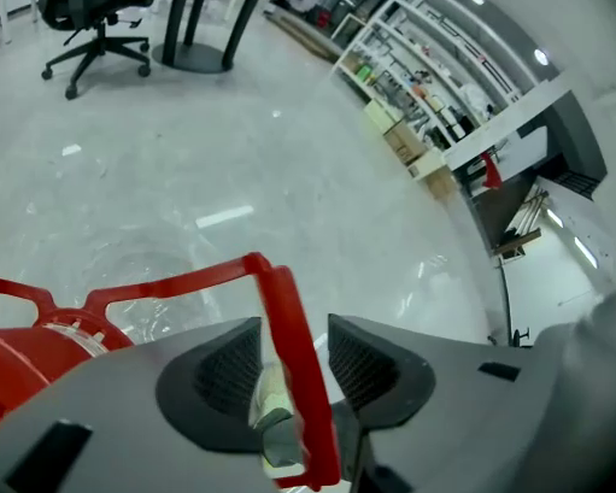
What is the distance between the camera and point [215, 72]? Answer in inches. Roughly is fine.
29 inches

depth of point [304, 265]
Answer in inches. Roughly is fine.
28 inches

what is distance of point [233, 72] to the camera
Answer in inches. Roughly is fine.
33 inches

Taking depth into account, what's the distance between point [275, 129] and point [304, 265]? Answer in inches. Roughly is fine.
30 inches

